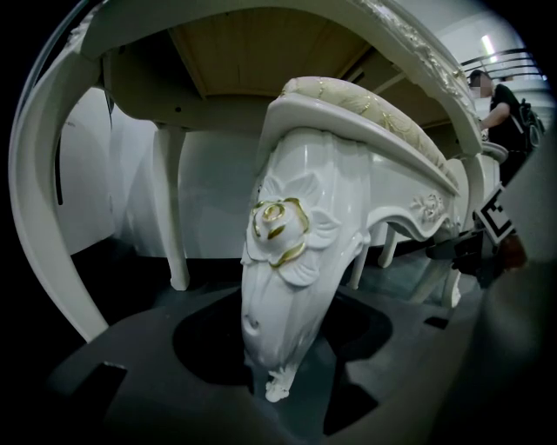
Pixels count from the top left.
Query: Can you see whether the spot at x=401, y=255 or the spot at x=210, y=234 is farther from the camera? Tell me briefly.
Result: Looks like the spot at x=401, y=255.
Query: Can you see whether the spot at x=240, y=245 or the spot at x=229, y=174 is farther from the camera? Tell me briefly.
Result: Looks like the spot at x=240, y=245.
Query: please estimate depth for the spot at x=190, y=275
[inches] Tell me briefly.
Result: Roughly 17.0 in.
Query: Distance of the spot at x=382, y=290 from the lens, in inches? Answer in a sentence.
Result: I'd say 16.8 in.
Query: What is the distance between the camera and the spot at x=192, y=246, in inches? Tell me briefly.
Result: About 16.7 in from the camera.
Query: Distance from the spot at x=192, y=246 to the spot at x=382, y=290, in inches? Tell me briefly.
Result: Just about 30.3 in.
